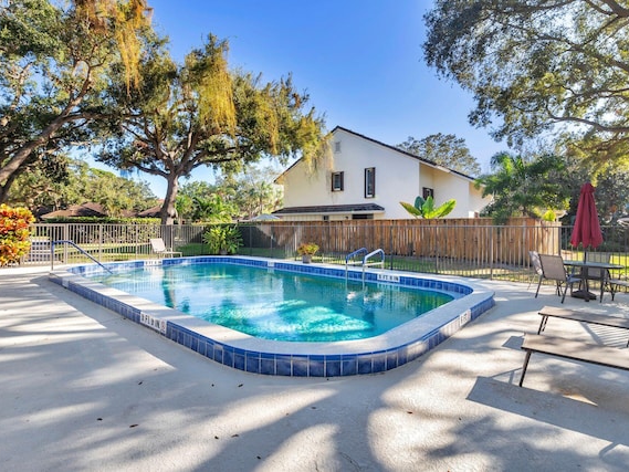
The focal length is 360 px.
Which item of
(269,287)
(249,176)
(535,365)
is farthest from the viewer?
(249,176)

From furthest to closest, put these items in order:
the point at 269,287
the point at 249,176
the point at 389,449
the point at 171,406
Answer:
the point at 249,176, the point at 269,287, the point at 171,406, the point at 389,449

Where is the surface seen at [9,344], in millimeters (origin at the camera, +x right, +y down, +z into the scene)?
(-3839, 1363, 4538)

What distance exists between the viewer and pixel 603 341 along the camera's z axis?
476 cm

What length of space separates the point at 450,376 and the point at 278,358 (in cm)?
174

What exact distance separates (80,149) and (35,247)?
9556mm

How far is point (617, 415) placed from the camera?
113 inches

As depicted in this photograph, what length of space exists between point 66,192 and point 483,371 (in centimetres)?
3341

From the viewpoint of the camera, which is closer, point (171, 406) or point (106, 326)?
point (171, 406)

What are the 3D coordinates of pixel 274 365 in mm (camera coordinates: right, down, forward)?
(-407, 1325, 3688)

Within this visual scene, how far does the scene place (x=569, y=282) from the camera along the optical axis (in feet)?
24.1

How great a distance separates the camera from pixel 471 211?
21.4m

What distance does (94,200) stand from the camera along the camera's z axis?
35630mm

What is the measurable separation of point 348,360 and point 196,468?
1.81 meters

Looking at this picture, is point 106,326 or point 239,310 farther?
point 239,310

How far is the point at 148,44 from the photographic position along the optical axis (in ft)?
51.0

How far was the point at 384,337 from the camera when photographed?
4.23m

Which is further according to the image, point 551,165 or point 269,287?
point 551,165

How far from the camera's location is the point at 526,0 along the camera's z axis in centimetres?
1084

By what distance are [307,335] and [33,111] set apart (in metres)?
17.6

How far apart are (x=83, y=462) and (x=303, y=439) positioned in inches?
54.9

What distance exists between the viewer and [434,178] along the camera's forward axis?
22237 millimetres

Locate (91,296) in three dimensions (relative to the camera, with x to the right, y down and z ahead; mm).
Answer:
(-4435, 1208, 7160)
